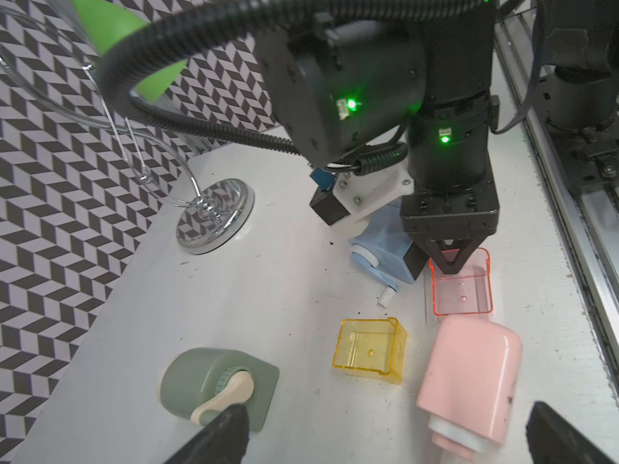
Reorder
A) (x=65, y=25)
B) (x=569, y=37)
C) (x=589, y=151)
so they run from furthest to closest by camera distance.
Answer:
1. (x=65, y=25)
2. (x=589, y=151)
3. (x=569, y=37)

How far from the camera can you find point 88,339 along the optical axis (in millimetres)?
535

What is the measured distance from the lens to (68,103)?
2.024 ft

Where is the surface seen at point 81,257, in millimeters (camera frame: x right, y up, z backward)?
(-375, -44, -581)

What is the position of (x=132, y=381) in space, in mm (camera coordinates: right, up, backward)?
(-226, -187, -426)

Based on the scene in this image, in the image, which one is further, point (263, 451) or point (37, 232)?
point (37, 232)

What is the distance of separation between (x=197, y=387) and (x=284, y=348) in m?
0.100

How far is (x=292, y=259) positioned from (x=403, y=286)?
16.1 centimetres

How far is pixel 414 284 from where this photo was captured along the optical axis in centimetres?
28.3

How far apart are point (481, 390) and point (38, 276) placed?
63.3 cm

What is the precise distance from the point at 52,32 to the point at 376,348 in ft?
2.426

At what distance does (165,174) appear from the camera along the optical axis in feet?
2.423

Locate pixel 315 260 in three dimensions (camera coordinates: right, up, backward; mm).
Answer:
(12, -36, -374)

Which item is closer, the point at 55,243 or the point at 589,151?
the point at 589,151

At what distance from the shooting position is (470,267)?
0.261m

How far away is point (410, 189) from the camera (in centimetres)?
19.9

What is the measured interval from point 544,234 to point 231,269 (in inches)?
15.87

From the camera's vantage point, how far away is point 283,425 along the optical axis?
10.89 inches

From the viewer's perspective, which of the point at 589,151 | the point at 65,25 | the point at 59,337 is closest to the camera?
the point at 589,151

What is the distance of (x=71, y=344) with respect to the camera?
0.544 meters

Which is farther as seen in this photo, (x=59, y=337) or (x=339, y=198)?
(x=59, y=337)

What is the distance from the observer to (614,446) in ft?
0.475
